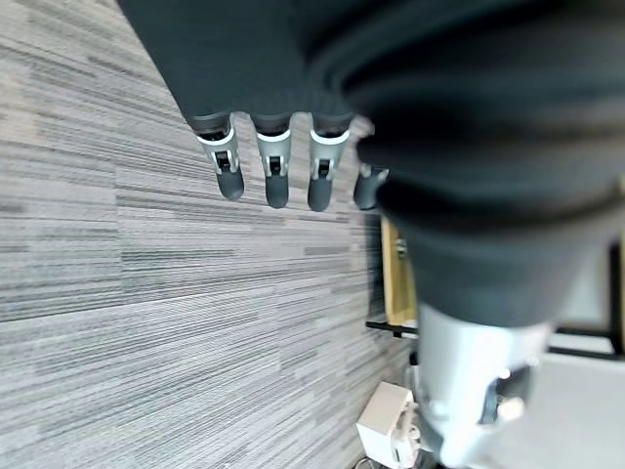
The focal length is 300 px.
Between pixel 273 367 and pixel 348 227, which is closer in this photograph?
pixel 273 367

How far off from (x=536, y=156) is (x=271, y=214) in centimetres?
88.3

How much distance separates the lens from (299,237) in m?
0.997

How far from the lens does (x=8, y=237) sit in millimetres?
463

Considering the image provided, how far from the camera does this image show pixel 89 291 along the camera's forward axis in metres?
0.548

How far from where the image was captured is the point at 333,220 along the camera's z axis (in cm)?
115.0

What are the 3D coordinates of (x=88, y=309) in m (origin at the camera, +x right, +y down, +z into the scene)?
(-0.413, 0.101, 0.547)

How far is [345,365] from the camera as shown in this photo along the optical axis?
118.5 centimetres

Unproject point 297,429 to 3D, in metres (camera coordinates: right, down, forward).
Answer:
(-0.067, 0.560, 0.967)

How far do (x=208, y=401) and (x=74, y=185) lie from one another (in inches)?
21.38

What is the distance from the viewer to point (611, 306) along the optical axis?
1.024m

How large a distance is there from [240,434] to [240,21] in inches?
36.80

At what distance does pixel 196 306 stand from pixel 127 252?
7.64 inches

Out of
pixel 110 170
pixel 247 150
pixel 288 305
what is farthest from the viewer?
pixel 288 305

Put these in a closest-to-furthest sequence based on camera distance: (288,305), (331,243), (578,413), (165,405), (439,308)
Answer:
1. (439,308)
2. (165,405)
3. (288,305)
4. (331,243)
5. (578,413)

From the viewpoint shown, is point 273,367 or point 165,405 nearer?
point 165,405

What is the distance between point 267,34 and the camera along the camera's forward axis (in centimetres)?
5.8

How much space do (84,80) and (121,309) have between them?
421 mm

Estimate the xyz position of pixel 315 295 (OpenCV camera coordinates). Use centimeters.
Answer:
(-0.9, 14.8, 105.6)

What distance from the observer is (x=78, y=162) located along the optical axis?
0.534m

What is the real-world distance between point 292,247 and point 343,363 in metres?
0.521

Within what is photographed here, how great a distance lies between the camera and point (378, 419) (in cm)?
121.6

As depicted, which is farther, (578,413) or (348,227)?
(578,413)
